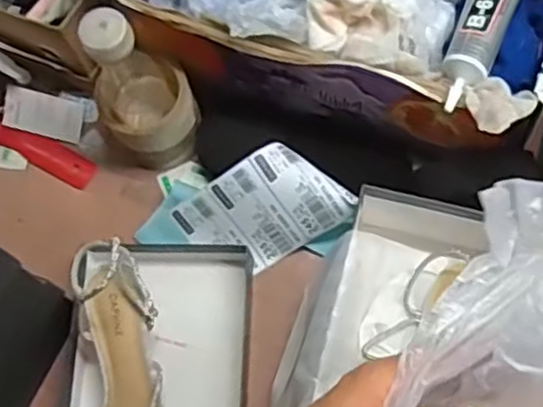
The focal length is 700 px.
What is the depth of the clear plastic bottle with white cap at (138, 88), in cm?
63.7
